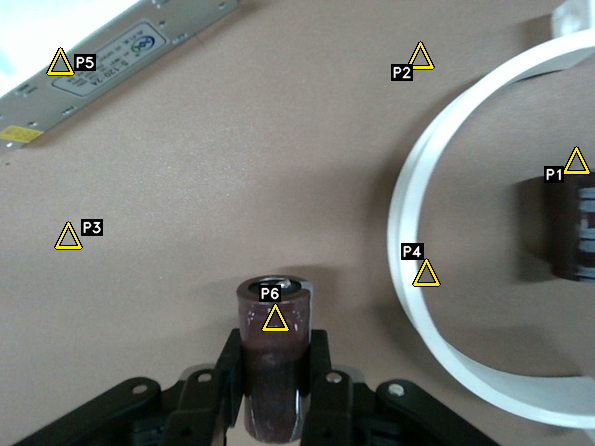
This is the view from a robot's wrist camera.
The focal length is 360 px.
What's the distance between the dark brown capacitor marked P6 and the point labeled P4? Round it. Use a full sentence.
From the dark brown capacitor marked P6 to the point labeled P4 it is 9 cm.

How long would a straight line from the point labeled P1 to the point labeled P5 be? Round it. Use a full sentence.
In the real scene, the point labeled P1 and the point labeled P5 are separated by 23 cm, point to point.

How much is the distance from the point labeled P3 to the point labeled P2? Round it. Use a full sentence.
The direct distance between the point labeled P3 and the point labeled P2 works out to 19 cm.

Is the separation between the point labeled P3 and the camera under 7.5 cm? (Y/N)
N

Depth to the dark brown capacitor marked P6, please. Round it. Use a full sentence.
Relative to the camera, the dark brown capacitor marked P6 sits at a depth of 13 cm.

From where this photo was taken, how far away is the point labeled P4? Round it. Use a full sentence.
From the viewpoint of this photo, the point labeled P4 is 18 cm away.

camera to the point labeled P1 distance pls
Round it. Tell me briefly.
The point labeled P1 sits 17 cm from the camera.

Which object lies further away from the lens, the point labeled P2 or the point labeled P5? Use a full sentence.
Given the point labeled P2 and the point labeled P5, the farther one from the lens is the point labeled P2.

